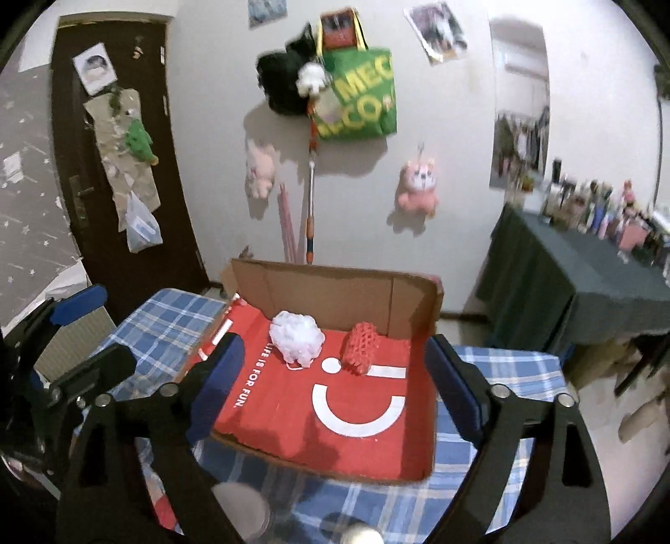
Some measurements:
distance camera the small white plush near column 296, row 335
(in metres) 0.380 m
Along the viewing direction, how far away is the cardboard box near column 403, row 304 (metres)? 0.399 m
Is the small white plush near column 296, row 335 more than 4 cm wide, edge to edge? Yes
